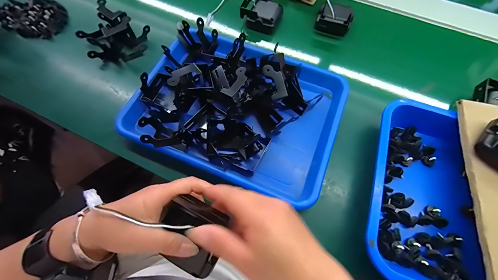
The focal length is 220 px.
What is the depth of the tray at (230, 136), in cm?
35.6
